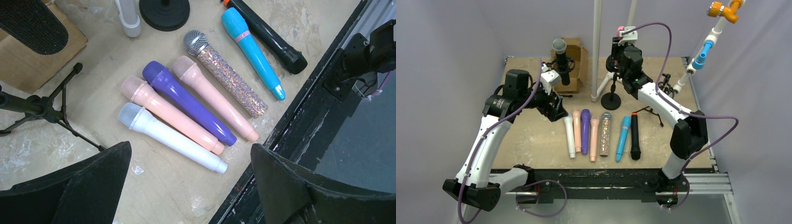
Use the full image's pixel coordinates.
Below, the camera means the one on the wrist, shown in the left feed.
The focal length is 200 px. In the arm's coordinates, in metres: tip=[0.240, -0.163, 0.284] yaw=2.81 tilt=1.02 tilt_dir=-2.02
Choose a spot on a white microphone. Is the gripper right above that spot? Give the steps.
White microphone: pixel (170, 137)
Where the gripper would land: (173, 146)
Error right in the picture ≈ -0.006 m
Error up in the picture ≈ 0.016 m
Picture right, in the arm's axes = (cos(yaw), sin(yaw)) = (cos(2.81), sin(2.81)) = (-0.946, 0.326)
Picture up, in the arm's axes = (-sin(yaw), cos(yaw)) = (-0.326, -0.946)
Move = error right * picture right + error up * picture up = -0.006 * (-0.946, 0.326) + 0.016 * (-0.326, -0.946) = (0.000, -0.017) m
Target = tip + move = (0.240, -0.163) + (0.000, -0.017) = (0.240, -0.180) m
Distance to move = sqrt(0.000^2 + (-0.017)^2) = 0.017 m
Lined up (within 0.02 m)? 0.017 < 0.02, so yes
